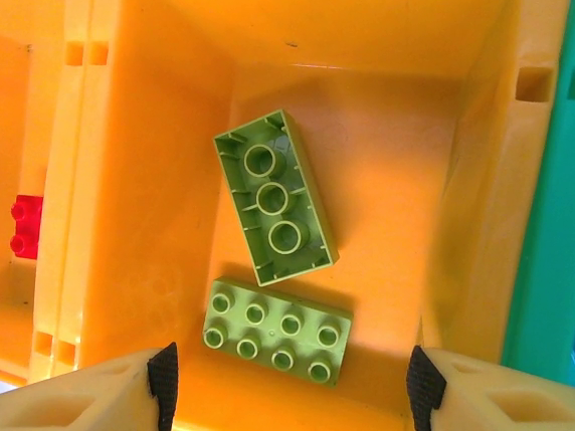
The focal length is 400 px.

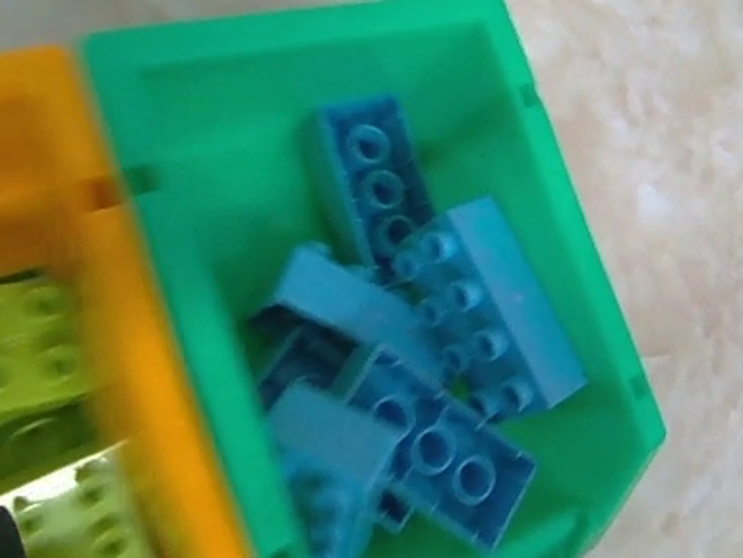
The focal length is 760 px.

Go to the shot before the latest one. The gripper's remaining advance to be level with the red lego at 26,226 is 10.3 cm.
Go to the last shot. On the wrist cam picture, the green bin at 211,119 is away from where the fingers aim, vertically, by 1.4 cm up.
